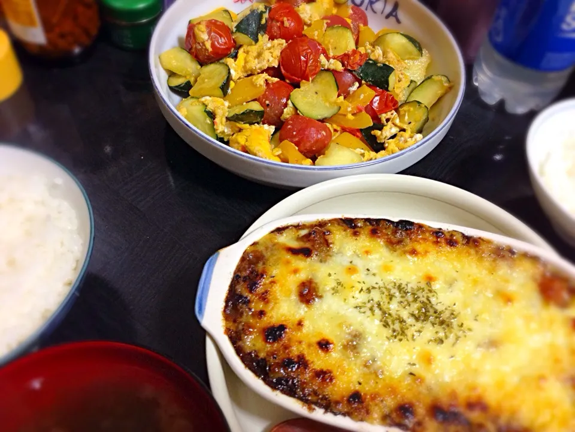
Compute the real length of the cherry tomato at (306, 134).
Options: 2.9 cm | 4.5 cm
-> 2.9 cm
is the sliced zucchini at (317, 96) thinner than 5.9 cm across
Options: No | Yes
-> Yes
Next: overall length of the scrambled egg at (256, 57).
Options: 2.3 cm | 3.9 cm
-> 3.9 cm
